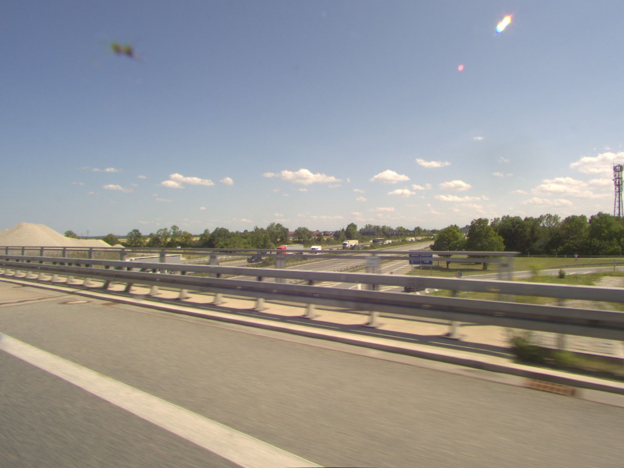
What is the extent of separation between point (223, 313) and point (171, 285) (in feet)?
7.47

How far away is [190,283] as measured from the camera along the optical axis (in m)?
8.90

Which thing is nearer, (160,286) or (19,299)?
(160,286)

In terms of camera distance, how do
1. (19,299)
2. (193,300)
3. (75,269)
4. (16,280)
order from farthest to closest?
(16,280) → (75,269) → (19,299) → (193,300)

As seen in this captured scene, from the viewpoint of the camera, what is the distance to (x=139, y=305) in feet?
30.0

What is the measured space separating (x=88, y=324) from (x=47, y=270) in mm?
8725

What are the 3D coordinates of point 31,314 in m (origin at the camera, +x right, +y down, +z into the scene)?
(-5.89, 1.62, 8.30)

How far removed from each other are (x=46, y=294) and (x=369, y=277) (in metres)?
9.97

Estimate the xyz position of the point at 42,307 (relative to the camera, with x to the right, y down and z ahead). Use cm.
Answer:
(-620, 163, 912)

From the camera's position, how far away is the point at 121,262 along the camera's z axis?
11.3m

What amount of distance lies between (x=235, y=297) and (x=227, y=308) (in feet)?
3.78

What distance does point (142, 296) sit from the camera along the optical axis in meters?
10.0

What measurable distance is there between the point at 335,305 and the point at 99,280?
10741 mm

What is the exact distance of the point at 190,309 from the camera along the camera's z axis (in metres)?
8.20

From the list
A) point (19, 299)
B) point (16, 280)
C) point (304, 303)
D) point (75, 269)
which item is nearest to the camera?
point (304, 303)

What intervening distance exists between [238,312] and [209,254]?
320cm

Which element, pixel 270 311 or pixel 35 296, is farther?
pixel 35 296

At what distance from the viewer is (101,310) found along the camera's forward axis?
8.71 meters

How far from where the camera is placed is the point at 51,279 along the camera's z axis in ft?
48.0

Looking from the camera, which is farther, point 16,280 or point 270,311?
point 16,280

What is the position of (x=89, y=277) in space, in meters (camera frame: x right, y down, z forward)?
(-7.00, 1.32, 12.37)

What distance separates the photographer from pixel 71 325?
719 cm

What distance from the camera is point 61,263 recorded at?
46.5 feet
